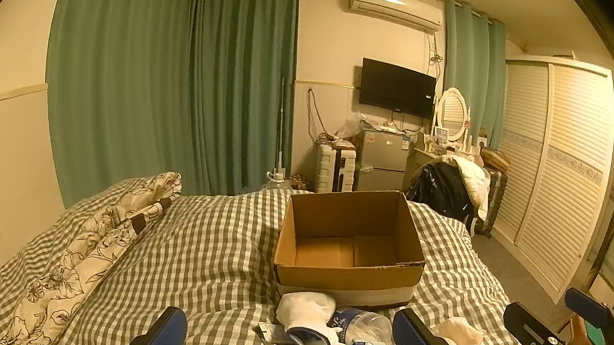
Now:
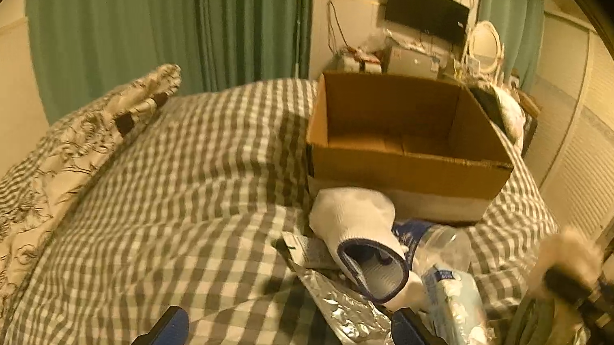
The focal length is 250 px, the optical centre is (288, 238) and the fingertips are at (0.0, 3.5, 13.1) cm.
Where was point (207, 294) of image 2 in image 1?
out of view
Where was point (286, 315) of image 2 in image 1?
out of view
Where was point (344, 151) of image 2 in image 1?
[298, 268]
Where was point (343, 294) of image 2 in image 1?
out of view
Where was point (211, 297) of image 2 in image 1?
out of view
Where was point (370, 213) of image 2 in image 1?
[312, 310]
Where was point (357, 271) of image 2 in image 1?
[299, 344]
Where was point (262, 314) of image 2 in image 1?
out of view
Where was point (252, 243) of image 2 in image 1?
[241, 328]
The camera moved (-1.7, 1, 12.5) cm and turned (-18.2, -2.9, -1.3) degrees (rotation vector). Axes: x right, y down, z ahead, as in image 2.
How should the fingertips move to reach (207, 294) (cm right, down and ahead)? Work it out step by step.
Match in image 1: out of view, so can't triangulate
Depth ≈ 15.0 cm
Right of the camera ≈ -5.2 cm
Down from the camera ≈ 3.6 cm
From the fingertips = (right, down, depth) - fingertips = (-5.2, 3.6, 15.0) - (0.0, 3.5, 13.1) = (-5.2, 0.1, 1.9) cm
Is that point where the fingertips would close? no
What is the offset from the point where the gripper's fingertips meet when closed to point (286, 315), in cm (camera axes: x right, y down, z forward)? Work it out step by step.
Match in image 1: out of view, so can't triangulate
Depth ≈ 13.9 cm
Right of the camera ≈ -0.2 cm
Down from the camera ≈ 4.5 cm
From the fingertips = (right, down, depth) - fingertips = (-0.2, 4.5, 13.9) - (0.0, 3.5, 13.1) = (-0.2, 1.0, 0.8) cm
Is that point where the fingertips would close? maybe
